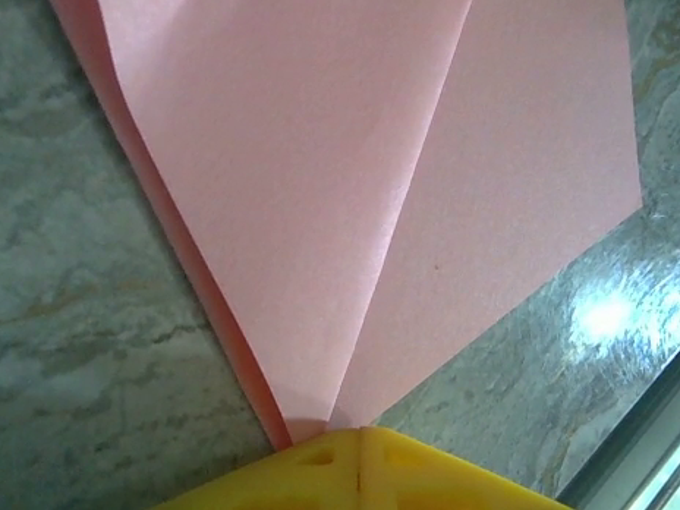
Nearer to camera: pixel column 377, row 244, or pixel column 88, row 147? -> Pixel column 88, row 147
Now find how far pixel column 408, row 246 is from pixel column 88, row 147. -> About 4.9 centimeters
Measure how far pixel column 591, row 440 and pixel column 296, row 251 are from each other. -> About 10.3 centimeters
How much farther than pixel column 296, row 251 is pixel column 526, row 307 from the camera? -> About 3.3 centimeters
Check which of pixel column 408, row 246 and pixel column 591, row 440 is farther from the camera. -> Pixel column 591, row 440
